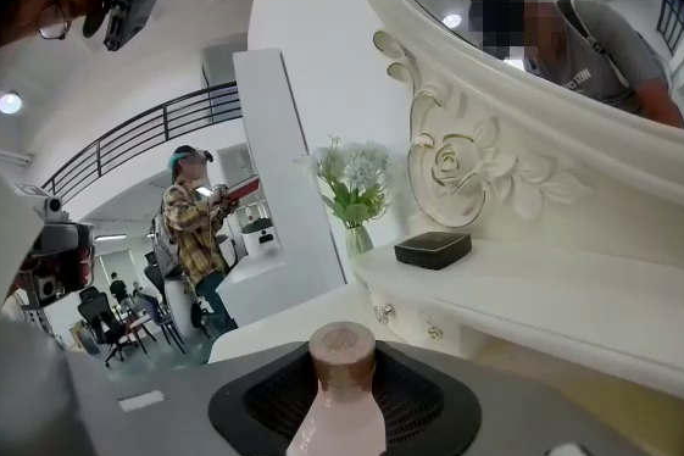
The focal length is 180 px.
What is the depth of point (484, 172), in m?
0.15
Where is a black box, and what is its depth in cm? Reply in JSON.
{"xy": [434, 251], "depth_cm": 16.7}
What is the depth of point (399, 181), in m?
0.28
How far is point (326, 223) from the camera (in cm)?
90.7
